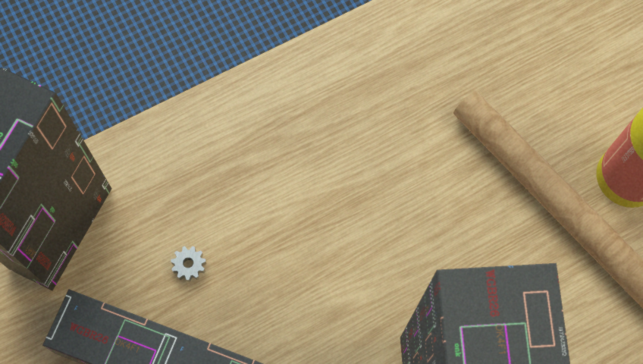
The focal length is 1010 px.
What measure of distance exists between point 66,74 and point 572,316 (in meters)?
1.162

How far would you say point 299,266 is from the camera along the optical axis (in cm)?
74.2

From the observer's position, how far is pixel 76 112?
1663 millimetres

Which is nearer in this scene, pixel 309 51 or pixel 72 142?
pixel 72 142

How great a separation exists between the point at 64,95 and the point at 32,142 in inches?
44.23

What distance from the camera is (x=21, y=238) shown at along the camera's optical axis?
63.3 centimetres

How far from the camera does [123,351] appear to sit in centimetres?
68.3

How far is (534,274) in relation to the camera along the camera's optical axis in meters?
0.525

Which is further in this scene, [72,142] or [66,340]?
[66,340]

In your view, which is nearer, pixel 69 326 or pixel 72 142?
pixel 72 142

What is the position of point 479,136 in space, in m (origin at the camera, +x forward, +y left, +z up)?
(0.759, -0.119, 0.035)

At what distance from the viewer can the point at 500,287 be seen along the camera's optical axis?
52.2cm

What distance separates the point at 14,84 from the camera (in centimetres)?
58.6

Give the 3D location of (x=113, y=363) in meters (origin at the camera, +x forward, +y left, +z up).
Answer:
(0.680, 0.140, -0.122)

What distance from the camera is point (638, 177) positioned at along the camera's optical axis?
0.705 m

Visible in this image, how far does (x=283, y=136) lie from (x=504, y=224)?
18.0cm

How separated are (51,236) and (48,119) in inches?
4.62

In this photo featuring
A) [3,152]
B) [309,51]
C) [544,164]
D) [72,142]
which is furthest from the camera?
[309,51]

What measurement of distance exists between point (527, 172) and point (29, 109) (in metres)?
0.360

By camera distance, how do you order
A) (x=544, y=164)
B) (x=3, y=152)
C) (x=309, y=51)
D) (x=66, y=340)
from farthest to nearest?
1. (x=309, y=51)
2. (x=544, y=164)
3. (x=66, y=340)
4. (x=3, y=152)

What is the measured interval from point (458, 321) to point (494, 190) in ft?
0.859

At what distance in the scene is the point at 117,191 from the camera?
0.758 m

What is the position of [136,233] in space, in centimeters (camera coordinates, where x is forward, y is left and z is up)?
(74.8, 13.7, -3.8)
